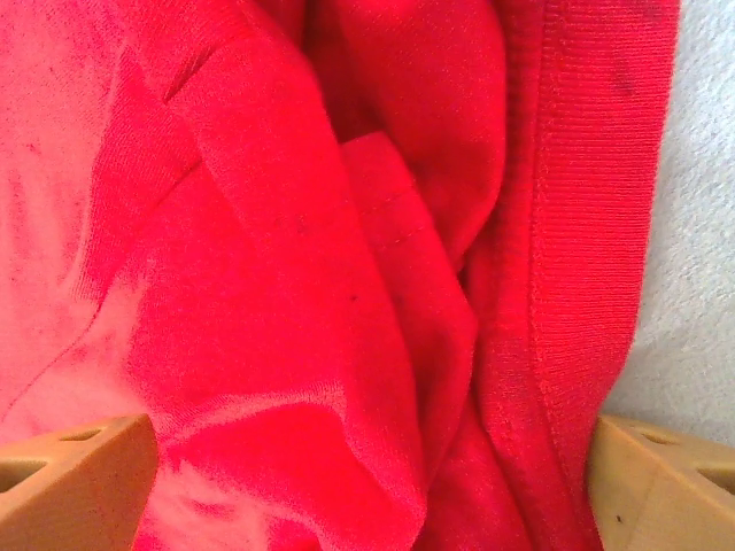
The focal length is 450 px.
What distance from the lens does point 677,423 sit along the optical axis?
0.293ft

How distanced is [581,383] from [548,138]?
4.5cm

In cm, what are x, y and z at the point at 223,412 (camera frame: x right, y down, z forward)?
(-2.7, 2.7, 8.7)

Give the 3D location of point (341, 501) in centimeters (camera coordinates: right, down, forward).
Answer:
(-0.4, 4.1, 8.1)

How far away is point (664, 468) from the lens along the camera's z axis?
0.228 feet

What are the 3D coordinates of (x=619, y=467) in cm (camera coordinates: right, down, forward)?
(4.6, 3.5, 8.1)

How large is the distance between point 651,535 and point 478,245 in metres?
0.06

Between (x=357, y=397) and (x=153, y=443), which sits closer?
(x=357, y=397)

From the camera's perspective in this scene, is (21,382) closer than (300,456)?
No

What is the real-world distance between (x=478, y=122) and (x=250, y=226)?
0.134 ft

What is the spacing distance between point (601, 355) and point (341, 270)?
0.05m

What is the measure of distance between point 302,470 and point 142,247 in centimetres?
5.3

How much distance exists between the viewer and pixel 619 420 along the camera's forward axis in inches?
3.39

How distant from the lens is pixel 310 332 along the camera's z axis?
0.252ft

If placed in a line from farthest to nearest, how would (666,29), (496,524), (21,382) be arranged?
1. (21,382)
2. (496,524)
3. (666,29)

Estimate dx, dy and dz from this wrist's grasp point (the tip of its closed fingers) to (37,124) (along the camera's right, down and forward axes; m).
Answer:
(-0.083, -0.071, 0.018)

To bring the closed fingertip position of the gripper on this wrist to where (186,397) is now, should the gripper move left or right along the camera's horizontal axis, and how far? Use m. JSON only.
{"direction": "left", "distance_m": 0.035}

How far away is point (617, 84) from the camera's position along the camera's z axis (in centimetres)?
7.2

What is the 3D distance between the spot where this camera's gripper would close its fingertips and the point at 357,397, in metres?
0.02

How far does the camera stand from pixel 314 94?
0.07 meters

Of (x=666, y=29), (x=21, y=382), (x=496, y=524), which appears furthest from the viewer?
(x=21, y=382)

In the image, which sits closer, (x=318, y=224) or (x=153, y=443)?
(x=318, y=224)

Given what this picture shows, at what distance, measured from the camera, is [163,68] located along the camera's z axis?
72 millimetres

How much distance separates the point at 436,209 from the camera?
79 millimetres

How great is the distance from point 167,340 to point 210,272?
0.02 metres

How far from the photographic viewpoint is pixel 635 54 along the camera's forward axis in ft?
0.23

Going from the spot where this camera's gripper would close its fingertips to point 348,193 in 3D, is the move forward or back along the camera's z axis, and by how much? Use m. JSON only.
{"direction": "back", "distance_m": 0.021}
